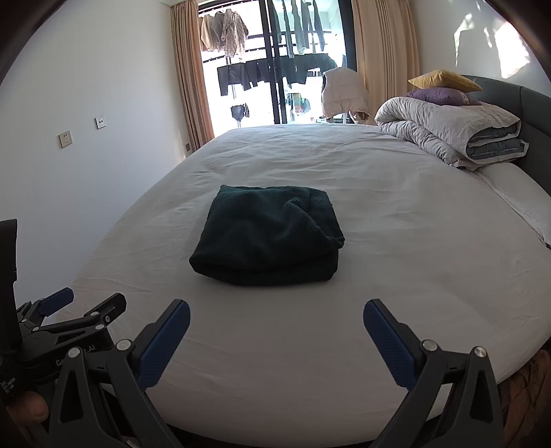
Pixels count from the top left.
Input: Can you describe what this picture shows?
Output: Black gripper arms with dark blue pads reach over a white-sheeted bed with a folded dark green garment on it, while laundry hangs beyond a bright window.
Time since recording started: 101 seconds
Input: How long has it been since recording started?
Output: It has been 101 seconds since recording started.
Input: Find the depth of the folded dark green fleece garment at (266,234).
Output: 14.9 inches
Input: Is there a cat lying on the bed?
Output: No, there isn't.
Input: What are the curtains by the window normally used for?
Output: Blocking light and giving privacy.
